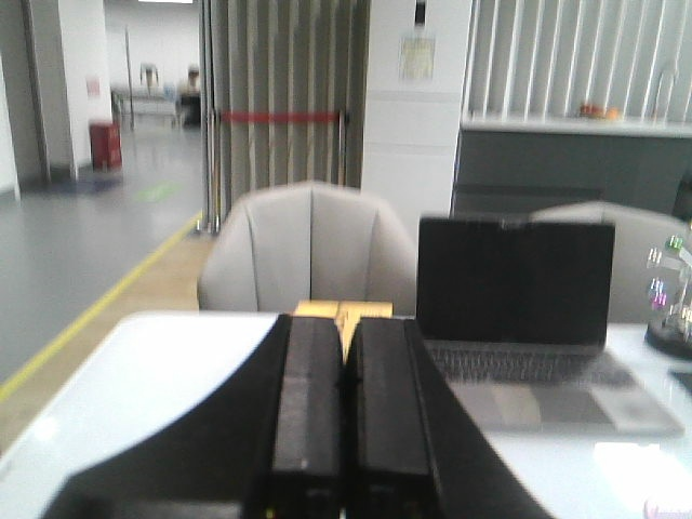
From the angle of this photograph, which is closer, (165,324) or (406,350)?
(406,350)

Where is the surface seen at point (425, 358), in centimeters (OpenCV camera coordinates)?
(1.4, 2.3, 9.8)

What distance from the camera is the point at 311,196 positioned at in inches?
47.81

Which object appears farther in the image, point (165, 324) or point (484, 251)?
point (165, 324)

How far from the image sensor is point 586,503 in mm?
545

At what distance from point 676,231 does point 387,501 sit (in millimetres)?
1207

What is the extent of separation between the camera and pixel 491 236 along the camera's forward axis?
81.6cm

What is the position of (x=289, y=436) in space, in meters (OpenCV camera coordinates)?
(-0.008, 0.029, 0.077)

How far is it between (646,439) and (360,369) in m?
0.693

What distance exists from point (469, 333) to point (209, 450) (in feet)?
2.647

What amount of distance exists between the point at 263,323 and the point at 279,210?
1.162 feet

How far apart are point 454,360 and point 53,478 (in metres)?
0.521

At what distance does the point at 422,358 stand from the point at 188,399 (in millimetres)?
653

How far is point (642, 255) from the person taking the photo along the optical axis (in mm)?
1103

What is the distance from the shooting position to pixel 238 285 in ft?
3.621

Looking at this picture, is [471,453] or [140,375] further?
[140,375]

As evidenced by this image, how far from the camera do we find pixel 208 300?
1043mm

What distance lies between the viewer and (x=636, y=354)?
847 millimetres

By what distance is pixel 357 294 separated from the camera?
3.909 ft

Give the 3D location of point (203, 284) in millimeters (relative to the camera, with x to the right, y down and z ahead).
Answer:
(-282, 98, 1047)

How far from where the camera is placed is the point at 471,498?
65 mm

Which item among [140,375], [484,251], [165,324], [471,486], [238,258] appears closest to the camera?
[471,486]

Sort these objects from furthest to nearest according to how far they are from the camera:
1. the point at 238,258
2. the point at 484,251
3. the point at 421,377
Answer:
1. the point at 238,258
2. the point at 484,251
3. the point at 421,377
